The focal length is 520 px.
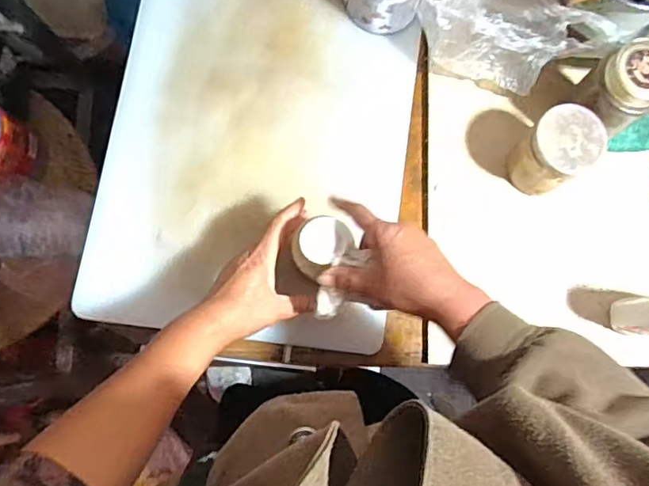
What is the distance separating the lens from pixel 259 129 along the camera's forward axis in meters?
0.666

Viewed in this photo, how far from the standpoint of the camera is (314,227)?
0.519 meters

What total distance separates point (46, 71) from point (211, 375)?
72.6 centimetres

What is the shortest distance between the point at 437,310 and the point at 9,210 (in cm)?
90.2

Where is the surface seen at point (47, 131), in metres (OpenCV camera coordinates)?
(-0.530, -0.214, 1.087)

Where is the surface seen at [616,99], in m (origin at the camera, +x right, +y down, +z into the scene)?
(0.318, -0.156, 0.545)

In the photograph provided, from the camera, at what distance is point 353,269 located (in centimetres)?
48.8

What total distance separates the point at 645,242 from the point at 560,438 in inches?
22.05

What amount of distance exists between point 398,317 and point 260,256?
0.206 metres

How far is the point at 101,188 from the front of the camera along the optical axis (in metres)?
0.638

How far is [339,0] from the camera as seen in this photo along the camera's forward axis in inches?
26.63

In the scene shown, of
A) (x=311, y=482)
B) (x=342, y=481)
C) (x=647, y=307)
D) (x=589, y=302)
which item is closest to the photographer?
(x=311, y=482)

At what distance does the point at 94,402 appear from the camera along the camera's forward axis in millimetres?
407

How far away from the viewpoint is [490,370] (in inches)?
15.36

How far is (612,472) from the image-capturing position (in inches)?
9.46

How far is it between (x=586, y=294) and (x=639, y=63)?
277 mm

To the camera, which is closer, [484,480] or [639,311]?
[484,480]

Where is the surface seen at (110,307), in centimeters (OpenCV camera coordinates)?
(-24.0, 7.5, 62.3)

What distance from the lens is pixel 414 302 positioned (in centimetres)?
43.8

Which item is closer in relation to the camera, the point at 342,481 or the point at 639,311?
the point at 342,481

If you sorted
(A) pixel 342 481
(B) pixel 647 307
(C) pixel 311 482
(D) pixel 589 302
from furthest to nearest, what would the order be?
(D) pixel 589 302, (B) pixel 647 307, (A) pixel 342 481, (C) pixel 311 482

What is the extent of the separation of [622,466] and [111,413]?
1.135 feet

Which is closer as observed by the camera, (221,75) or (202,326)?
(202,326)
